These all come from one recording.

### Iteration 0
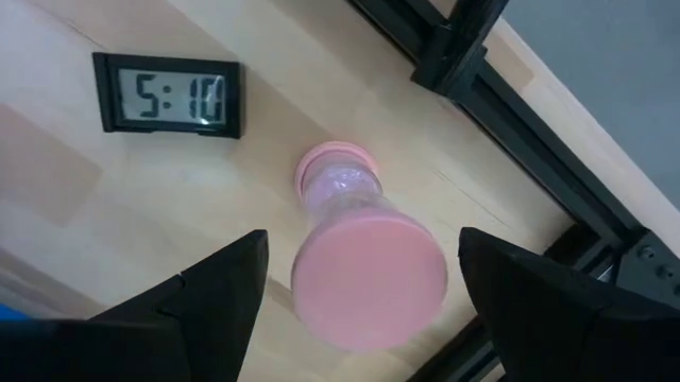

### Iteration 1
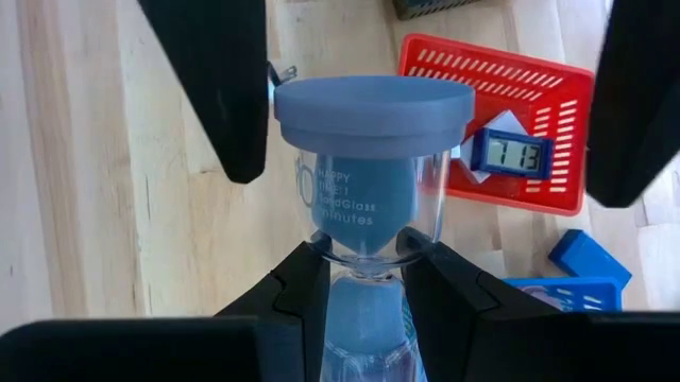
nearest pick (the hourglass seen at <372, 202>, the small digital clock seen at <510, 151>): the hourglass
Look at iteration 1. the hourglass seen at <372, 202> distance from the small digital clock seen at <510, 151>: 24.9 cm
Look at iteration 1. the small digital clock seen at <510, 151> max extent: 6.4 cm
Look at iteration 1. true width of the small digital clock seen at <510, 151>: 3.6 cm
